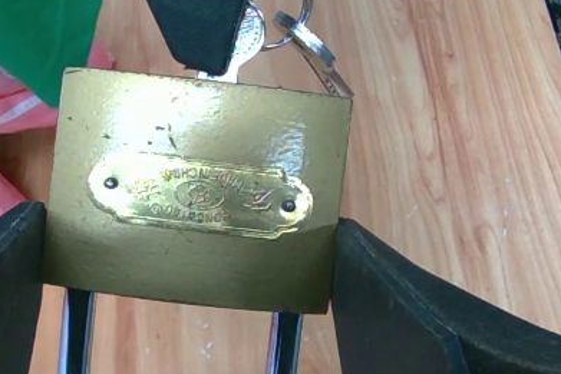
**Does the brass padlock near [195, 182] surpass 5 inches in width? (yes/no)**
No

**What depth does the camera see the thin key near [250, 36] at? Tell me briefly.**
Approximately 5.7 inches.

